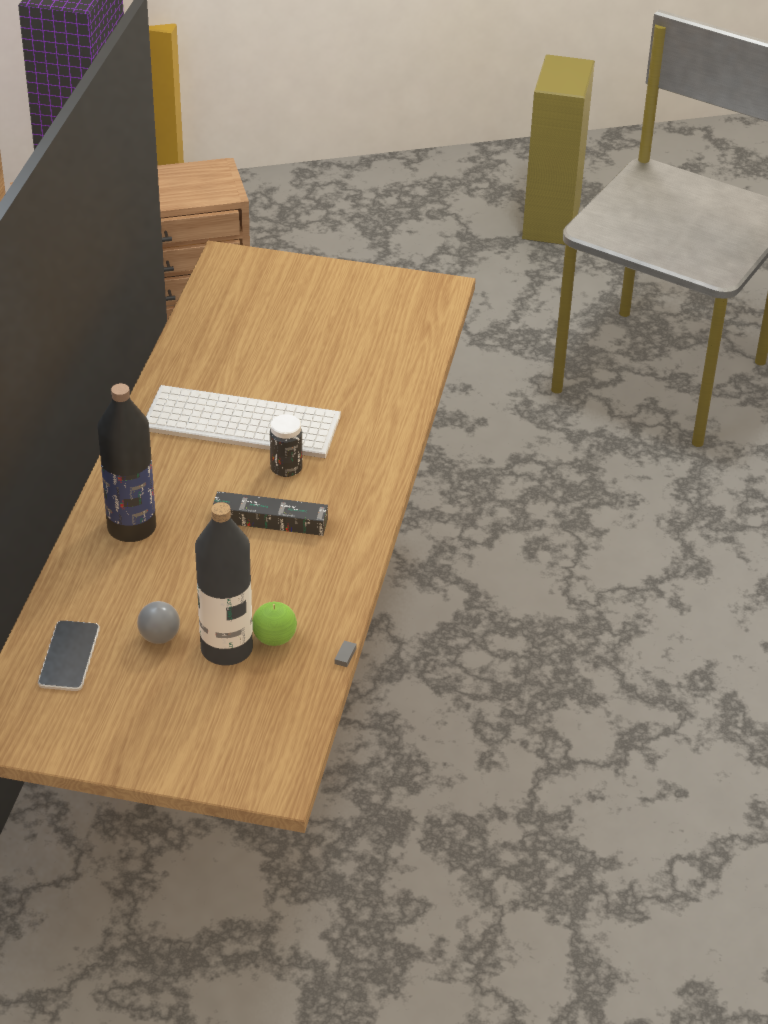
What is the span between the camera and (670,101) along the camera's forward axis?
583.1cm

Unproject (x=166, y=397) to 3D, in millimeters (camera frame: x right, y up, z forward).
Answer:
(-418, 220, 3816)

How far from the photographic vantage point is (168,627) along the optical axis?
3.305 meters

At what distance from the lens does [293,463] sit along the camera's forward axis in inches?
143.70

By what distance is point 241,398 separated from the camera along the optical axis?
12.529 feet

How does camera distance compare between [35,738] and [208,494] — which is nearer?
[35,738]

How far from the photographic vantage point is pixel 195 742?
10.444 ft

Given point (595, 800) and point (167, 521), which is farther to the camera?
point (595, 800)

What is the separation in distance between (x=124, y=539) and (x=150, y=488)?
0.113 metres

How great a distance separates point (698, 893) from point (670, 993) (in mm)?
238

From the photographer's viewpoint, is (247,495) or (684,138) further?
(684,138)

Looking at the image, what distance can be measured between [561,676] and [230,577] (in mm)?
1194

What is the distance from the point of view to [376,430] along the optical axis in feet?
12.409

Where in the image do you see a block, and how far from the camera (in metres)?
[345, 653], 3.323 metres

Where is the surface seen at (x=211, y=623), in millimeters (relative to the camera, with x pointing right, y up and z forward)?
(-282, -183, 3253)

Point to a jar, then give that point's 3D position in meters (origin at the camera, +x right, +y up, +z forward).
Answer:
(286, 446), at (-0.178, 0.119, 3.619)

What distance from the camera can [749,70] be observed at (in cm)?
454.4

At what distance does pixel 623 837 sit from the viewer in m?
3.855

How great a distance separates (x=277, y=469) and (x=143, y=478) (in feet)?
1.001
